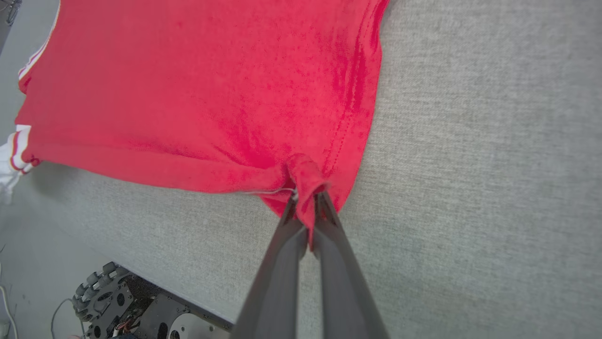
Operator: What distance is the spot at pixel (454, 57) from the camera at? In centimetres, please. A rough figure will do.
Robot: Roughly 12 centimetres.
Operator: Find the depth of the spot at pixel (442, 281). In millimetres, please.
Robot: I'd say 114 millimetres.
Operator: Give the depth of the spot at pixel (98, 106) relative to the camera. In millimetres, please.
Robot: 211 millimetres from the camera.
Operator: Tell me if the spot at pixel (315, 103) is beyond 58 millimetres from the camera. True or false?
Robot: true
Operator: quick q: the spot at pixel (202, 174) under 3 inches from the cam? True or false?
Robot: false
